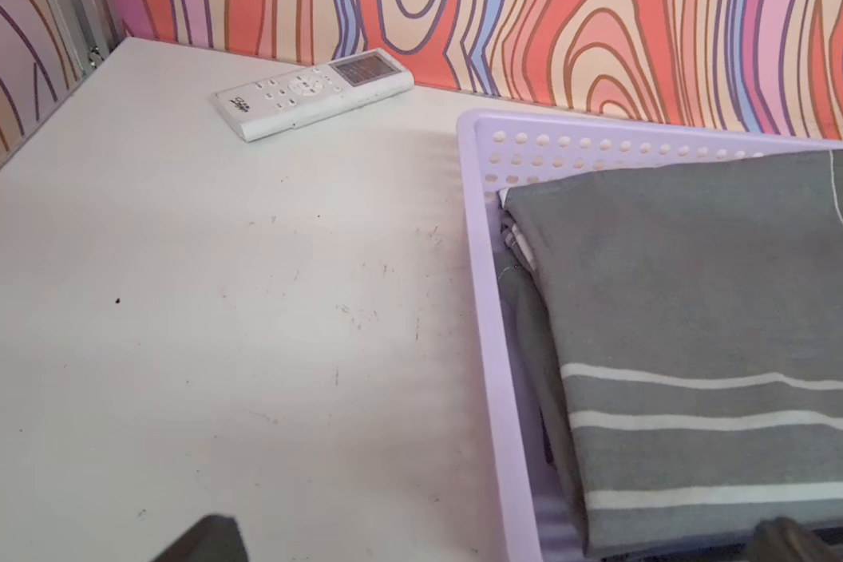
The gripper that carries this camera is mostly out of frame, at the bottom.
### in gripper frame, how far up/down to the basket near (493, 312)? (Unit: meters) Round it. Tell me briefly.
Go 0.04 m down.

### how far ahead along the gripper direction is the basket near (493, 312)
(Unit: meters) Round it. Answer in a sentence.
In the pointing direction, the distance still to close between the jaws and the basket near (493, 312) is 0.14 m.

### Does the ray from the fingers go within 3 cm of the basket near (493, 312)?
No.

